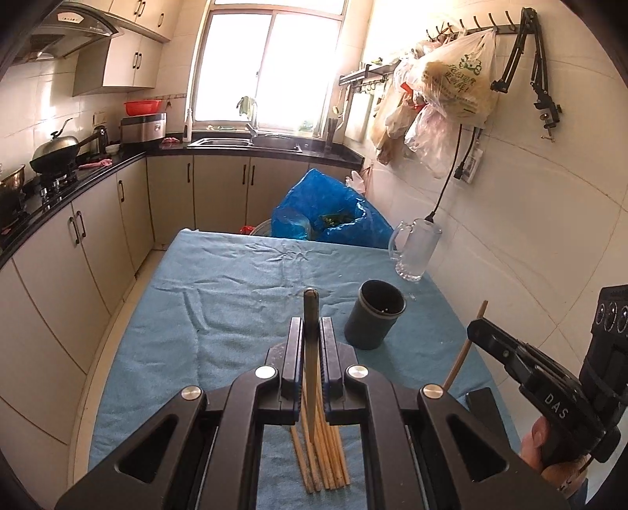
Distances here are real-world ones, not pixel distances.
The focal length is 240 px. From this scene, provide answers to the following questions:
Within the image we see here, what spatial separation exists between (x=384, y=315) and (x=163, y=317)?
369 millimetres

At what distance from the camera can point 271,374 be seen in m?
0.08

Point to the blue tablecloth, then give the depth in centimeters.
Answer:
[236, 290], 45.6 centimeters

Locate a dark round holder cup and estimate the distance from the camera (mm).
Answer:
(375, 314), 346 mm

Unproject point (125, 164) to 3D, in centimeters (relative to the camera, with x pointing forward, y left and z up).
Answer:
(96.2, 103.6, 54.4)

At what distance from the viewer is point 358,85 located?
1361 mm

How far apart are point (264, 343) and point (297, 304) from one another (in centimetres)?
11.6

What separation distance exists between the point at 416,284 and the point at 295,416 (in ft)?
1.97

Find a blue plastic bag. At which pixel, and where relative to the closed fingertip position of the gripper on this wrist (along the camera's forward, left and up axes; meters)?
[330,220], offset (0.820, -0.074, 0.204)

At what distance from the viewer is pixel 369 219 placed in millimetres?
770

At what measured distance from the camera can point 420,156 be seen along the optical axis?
68.3 cm

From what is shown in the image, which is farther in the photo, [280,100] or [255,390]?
[280,100]

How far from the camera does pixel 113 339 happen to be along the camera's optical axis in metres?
0.94

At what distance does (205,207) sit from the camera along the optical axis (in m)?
1.47

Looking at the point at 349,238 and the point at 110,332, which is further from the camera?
the point at 110,332

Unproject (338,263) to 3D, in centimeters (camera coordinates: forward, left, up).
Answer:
(60.5, -6.7, -0.2)

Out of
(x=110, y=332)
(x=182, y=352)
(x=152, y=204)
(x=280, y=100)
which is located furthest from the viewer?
(x=280, y=100)

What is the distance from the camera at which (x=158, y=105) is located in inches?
50.40

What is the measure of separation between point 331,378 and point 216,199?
5.195 ft

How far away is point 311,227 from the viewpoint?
911 mm
